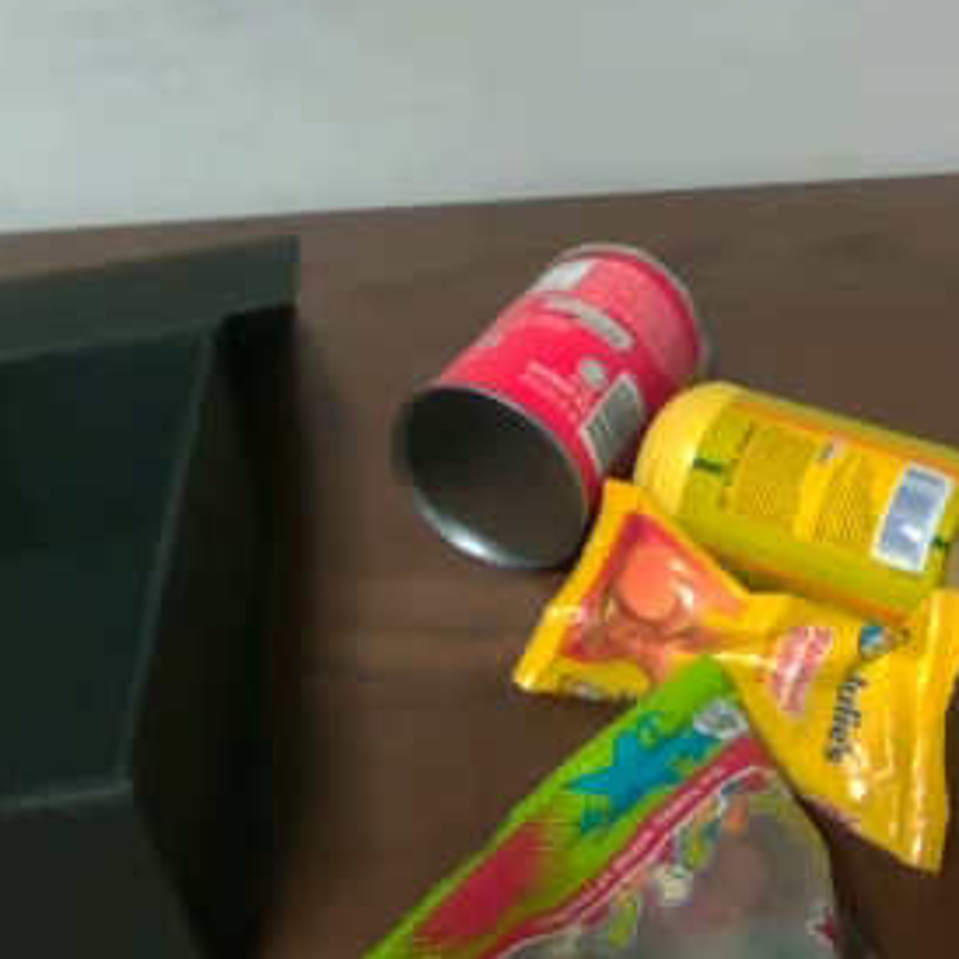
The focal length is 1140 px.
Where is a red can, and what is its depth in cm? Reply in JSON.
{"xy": [544, 397], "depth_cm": 33.9}
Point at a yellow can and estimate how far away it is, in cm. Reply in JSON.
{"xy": [827, 488], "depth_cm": 30.2}
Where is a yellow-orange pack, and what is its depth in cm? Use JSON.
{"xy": [754, 659], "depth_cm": 27.9}
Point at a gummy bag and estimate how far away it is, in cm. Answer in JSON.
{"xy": [652, 869], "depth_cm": 23.3}
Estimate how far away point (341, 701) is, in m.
0.326
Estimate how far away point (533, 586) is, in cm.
36.0
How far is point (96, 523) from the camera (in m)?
0.389
